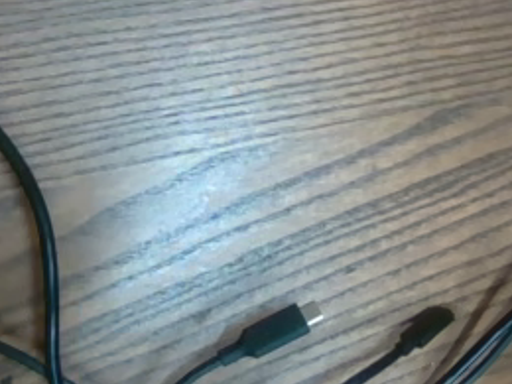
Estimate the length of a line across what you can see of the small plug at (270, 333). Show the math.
Real size: about 4.6 cm
Edge pixels: (219, 359), (319, 309)
Size in pixels = sqrt((319 - 219)^2 + (359 - 309)^2) = 112 px
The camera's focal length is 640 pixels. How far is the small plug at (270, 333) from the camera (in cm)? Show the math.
Distance = focal length * real size / size in pixels = 640 * 4.6 / 112 = 26.3 cm
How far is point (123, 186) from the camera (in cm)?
24.2
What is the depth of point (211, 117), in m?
0.25
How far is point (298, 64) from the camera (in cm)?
25.7
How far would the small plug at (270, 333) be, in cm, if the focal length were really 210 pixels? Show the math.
Distance = focal length * real size / size in pixels = 210 * 4.6 / 112 = 8.6 cm
